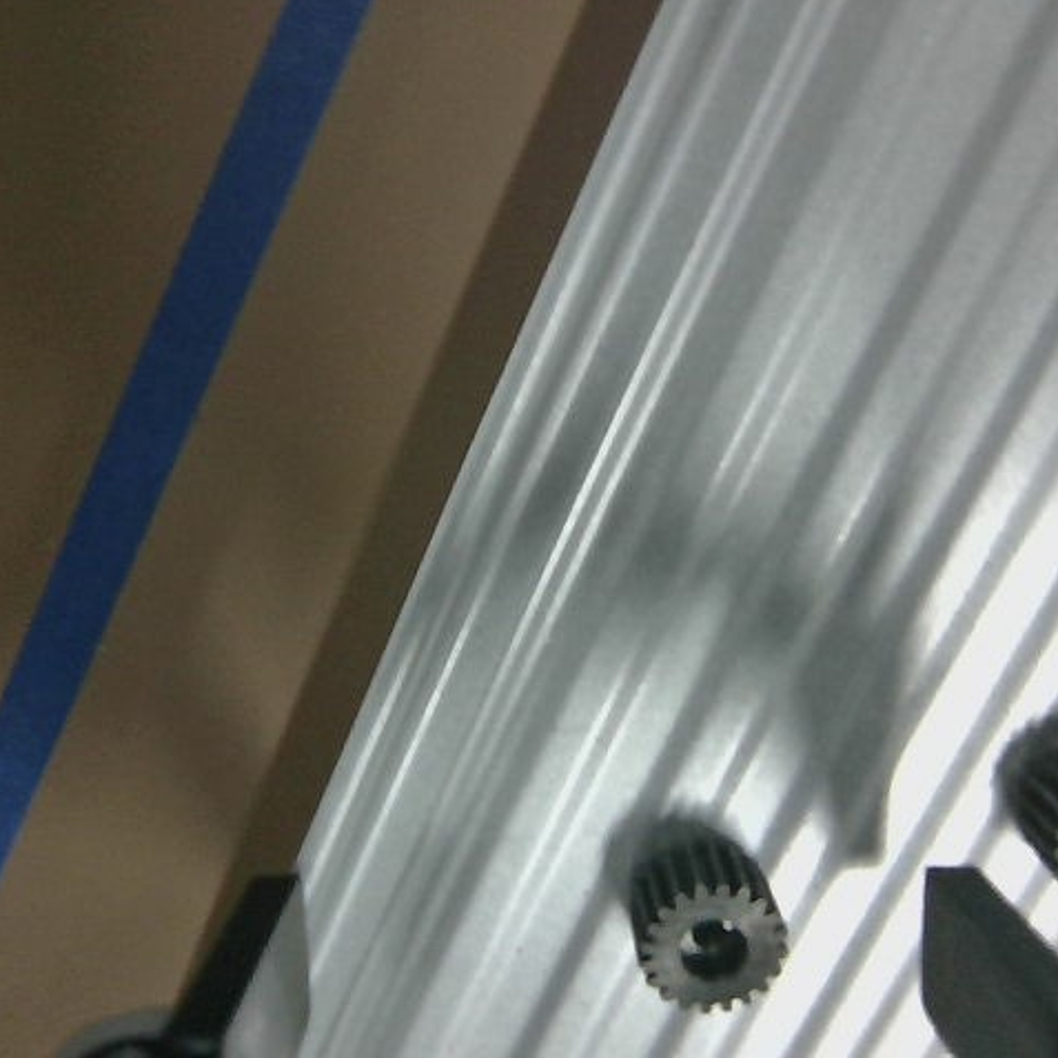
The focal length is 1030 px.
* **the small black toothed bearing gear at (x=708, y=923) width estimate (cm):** 2.2
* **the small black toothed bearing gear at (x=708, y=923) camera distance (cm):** 15.7
